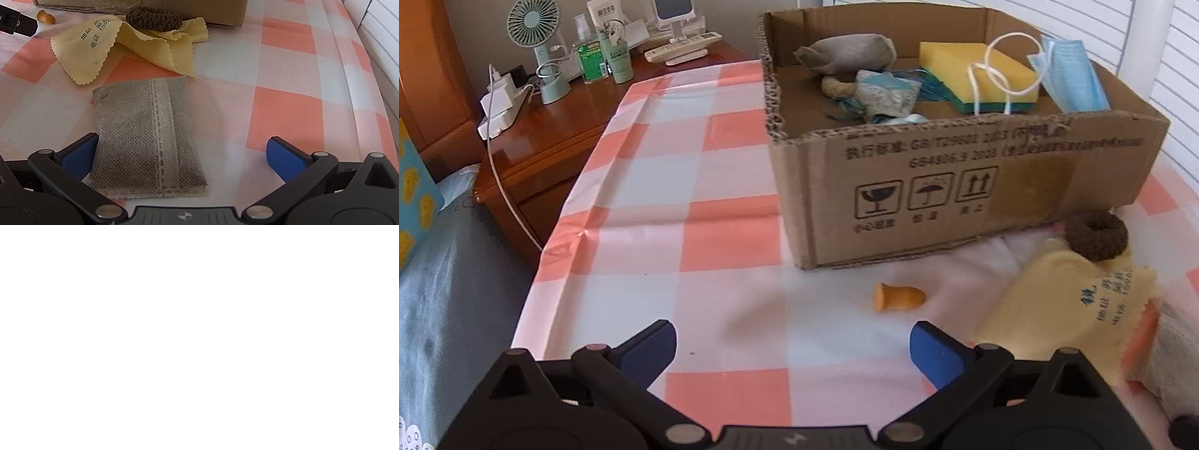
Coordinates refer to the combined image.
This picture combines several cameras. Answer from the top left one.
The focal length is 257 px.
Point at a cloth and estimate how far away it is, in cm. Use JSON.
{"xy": [139, 45], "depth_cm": 19.7}
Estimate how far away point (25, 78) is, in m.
0.19
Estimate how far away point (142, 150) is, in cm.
13.1
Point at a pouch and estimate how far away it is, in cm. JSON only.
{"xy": [148, 138], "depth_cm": 13.6}
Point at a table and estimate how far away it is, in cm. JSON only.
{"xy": [296, 83], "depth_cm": 19.3}
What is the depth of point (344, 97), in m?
0.18
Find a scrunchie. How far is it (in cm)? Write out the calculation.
Location: (154, 18)
Edge pixels: (125, 18), (182, 19)
Apparent size = sqrt((182 - 125)^2 + (19 - 18)^2) = 57 px
Physical size: about 4.8 cm
Distance from the camera = focal length * physical size / apparent size = 257 * 4.8 / 57 = 21.6 cm
